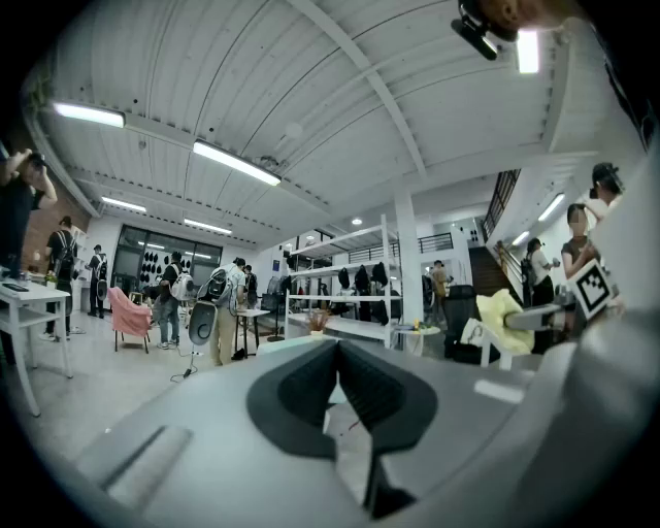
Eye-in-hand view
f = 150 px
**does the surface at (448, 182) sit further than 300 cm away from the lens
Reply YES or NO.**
NO

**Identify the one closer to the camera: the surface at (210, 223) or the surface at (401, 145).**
the surface at (401, 145)

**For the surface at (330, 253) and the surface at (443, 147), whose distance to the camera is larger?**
the surface at (330, 253)

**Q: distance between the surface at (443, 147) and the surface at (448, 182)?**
50 cm

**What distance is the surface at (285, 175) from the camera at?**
233 cm

